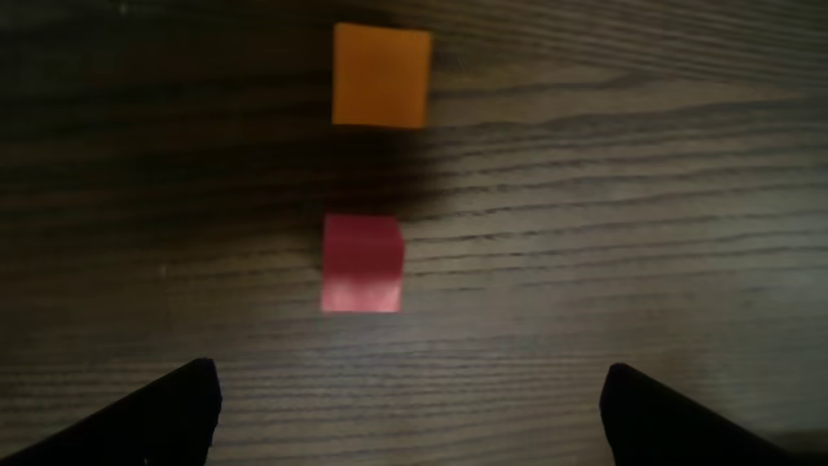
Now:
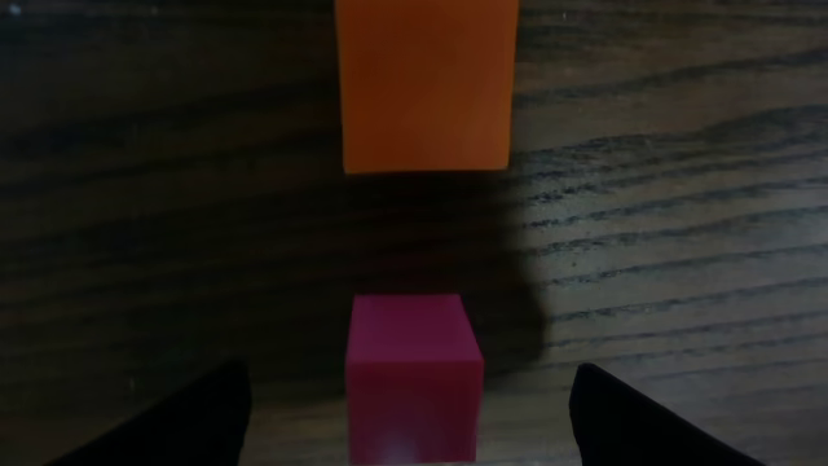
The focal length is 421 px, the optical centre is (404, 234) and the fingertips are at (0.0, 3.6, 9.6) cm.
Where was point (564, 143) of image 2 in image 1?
[462, 123]
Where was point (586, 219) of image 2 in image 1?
[476, 173]
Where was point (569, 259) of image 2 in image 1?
[465, 199]
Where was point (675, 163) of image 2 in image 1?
[530, 142]
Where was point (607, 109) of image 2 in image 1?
[488, 105]
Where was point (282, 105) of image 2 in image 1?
[289, 85]
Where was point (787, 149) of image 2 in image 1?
[593, 139]
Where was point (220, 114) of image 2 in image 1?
[248, 87]
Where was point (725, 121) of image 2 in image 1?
[558, 118]
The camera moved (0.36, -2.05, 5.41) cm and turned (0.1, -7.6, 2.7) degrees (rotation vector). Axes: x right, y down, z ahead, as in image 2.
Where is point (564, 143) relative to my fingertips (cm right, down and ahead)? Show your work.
In image 1: (462, 123)
Lens distortion: small
Without the rotation = (462, 123) rotated by (-0.1, 7.6, -2.7) degrees = (515, 117)
Disparity in x = 515 - 564 = -49 px
Pixels from centre = 515 - 404 = 111 px
Depth = (focal length * move right - pixels from centre * move ahead) / disparity = (421 * 0.36 - 111 * 5.41) / (-49) = (151.56 - 600.51) / (-49) = -448.95 / (-49) = 9.2 cm
Right of the camera = (x - centre x) * depth / focal length = (564 - 404) * 9.2 / 421 = 3.5 cm
Down from the camera = (y - centre y) * depth / focal length = (143 - 234) * 9.2 / 421 = -2.0 cm
From the fingertips = (right, down, depth) - fingertips = (3.5, -2.0, 9.2) - (0.0, 3.6, 9.6) = (3.5, -5.6, -0.4) cm
If I closed now, would that point be between the fingertips? no
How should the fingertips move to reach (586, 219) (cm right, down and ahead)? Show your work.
In image 1: (476, 173)
Lens distortion: small
Without the rotation = (476, 173) rotated by (-0.1, 7.6, -2.7) degrees = (532, 167)
Disparity in x = 532 - 586 = -54 px
Pixels from centre = 532 - 404 = 128 px
Depth = (focal length * move right - pixels from centre * move ahead) / disparity = (421 * 0.36 - 128 * 5.41) / (-54) = (151.56 - 692.48) / (-54) = -540.92 / (-54) = 10.0 cm
Right of the camera = (x - centre x) * depth / focal length = (586 - 404) * 10.0 / 421 = 4.3 cm
Down from the camera = (y - centre y) * depth / focal length = (219 - 234) * 10.0 / 421 = -0.4 cm
From the fingertips = (right, down, depth) - fingertips = (4.3, -0.4, 10.0) - (0.0, 3.6, 9.6) = (4.3, -4.0, 0.4) cm
If I closed now, would that point be between the fingertips? no
